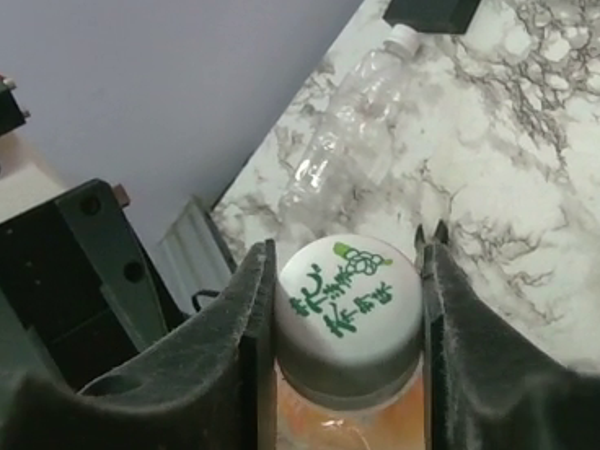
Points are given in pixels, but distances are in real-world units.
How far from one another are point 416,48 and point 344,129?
0.12 metres

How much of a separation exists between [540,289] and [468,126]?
16.7cm

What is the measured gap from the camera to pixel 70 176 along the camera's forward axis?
0.77 metres

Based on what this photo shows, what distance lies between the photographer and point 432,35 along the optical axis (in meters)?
0.61

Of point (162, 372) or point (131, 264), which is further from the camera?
point (131, 264)

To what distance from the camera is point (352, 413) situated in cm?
12.1

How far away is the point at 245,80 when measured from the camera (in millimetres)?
781

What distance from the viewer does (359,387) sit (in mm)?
116

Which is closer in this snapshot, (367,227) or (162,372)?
(162,372)

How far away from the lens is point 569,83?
46.7cm

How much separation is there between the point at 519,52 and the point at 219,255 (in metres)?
0.40

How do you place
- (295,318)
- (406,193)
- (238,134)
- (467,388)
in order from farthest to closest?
(238,134)
(406,193)
(295,318)
(467,388)

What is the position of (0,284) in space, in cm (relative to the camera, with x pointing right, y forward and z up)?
(-10.9, 25.3, -2.1)

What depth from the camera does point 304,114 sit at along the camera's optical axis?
2.391 ft

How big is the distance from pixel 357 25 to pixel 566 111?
32.1cm

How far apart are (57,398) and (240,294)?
0.07 meters

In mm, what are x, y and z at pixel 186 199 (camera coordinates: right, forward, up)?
(-142, 842, 34)

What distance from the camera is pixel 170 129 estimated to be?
78.1 centimetres

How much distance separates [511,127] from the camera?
1.630 feet

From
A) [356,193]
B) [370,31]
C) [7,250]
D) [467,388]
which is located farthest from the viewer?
[370,31]

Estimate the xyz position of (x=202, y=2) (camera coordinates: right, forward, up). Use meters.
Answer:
(-0.107, 0.712, 0.247)

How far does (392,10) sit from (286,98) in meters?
0.22
